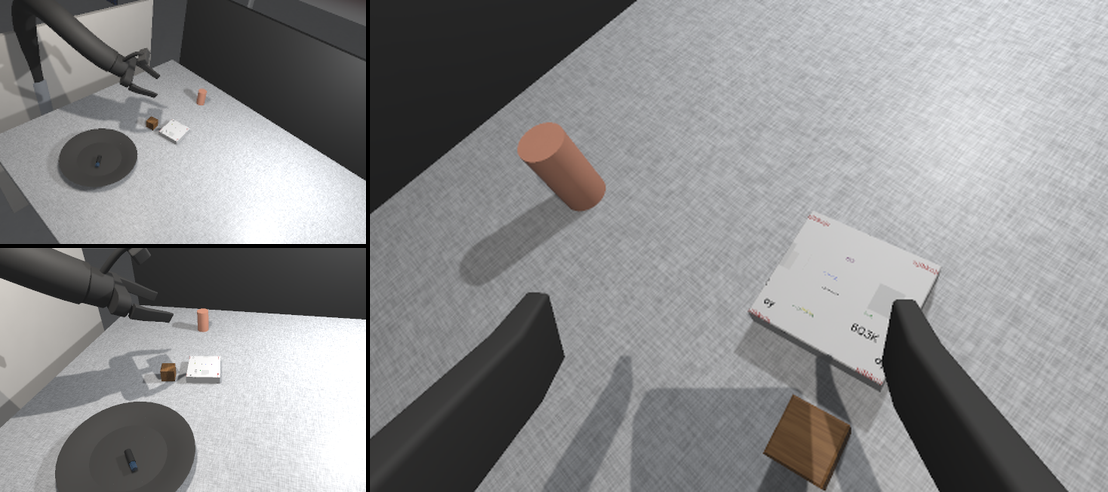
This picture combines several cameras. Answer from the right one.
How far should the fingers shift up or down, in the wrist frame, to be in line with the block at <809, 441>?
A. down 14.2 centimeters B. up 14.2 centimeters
A

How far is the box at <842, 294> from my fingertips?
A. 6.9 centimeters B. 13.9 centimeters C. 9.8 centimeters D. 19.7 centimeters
D

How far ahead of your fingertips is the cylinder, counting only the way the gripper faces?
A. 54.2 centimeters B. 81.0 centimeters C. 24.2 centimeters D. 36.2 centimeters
C

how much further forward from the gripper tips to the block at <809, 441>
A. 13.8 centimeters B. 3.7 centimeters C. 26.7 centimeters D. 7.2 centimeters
D

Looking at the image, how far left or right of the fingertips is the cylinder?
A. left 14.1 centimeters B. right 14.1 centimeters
A

